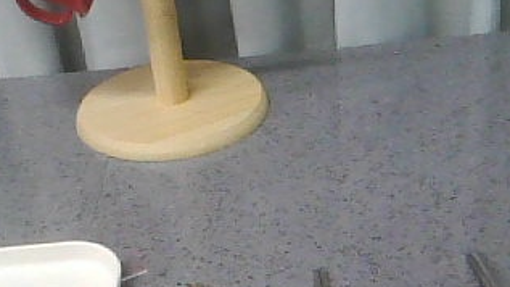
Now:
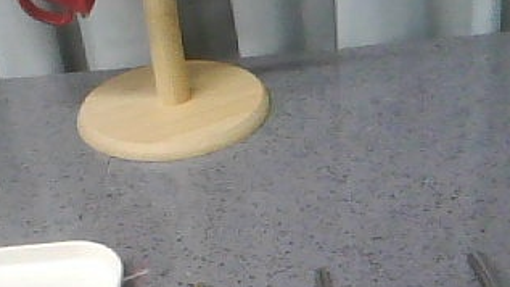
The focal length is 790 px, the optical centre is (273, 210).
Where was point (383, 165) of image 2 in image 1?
[382, 165]
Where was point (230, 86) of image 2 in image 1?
[229, 85]
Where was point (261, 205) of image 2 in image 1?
[260, 205]
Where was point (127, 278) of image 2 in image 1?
[126, 278]
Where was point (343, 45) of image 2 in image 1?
[342, 45]
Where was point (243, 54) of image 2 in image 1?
[242, 53]
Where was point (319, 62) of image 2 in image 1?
[317, 61]
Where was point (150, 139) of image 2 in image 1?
[149, 139]
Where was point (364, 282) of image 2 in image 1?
[363, 283]
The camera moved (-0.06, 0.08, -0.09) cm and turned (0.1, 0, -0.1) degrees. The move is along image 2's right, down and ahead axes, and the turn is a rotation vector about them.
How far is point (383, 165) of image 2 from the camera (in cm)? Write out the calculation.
Same point in image 1: (382, 165)
Lens distortion: small
Corrected for the turn = (382, 165) rotated by (-0.1, 0, 0.1) degrees = (382, 167)
Disparity in y = 167 - 165 = 2 px, too small to triangulate
Depth by eye ≈ 54.1 cm
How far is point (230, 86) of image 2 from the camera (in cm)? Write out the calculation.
Same point in image 1: (229, 85)
Lens distortion: small
Corrected for the turn = (229, 85) rotated by (-0.1, 0, 0.1) degrees = (229, 86)
Disparity in x = 229 - 230 = -1 px, too small to triangulate
Depth by eye ≈ 63.1 cm
